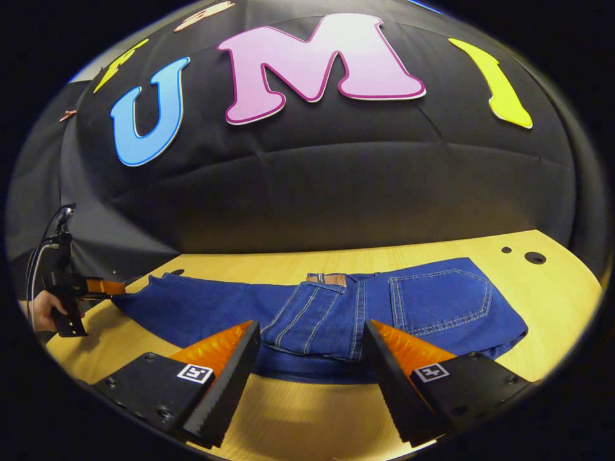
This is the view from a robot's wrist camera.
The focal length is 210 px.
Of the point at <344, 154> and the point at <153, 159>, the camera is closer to the point at <344, 154>.
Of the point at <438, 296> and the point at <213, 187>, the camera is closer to the point at <438, 296>.
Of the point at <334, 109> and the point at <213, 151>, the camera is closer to the point at <334, 109>.
